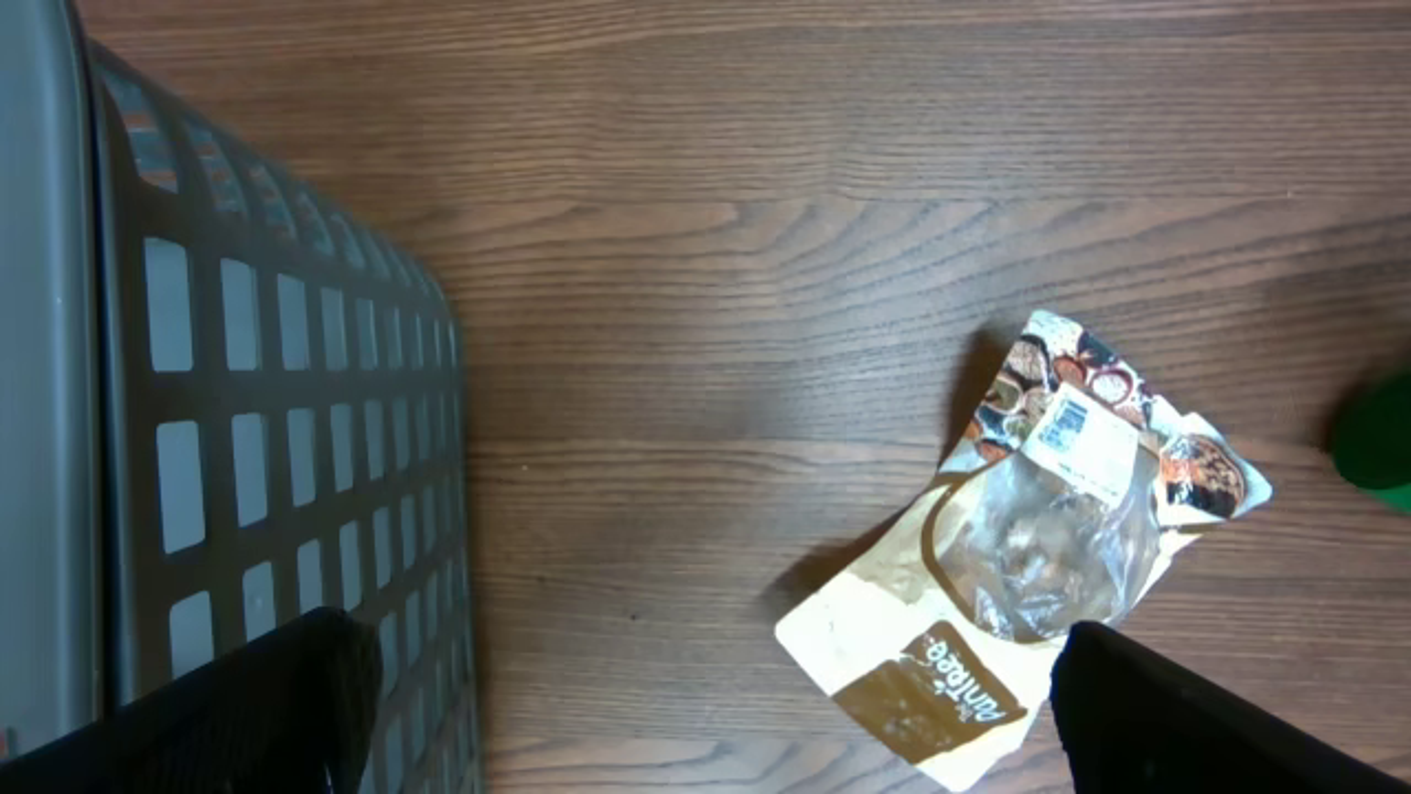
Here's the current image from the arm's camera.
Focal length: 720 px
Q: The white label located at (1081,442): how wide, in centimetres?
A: 4.8 cm
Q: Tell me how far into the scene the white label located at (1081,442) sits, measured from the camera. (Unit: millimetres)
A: 319 mm
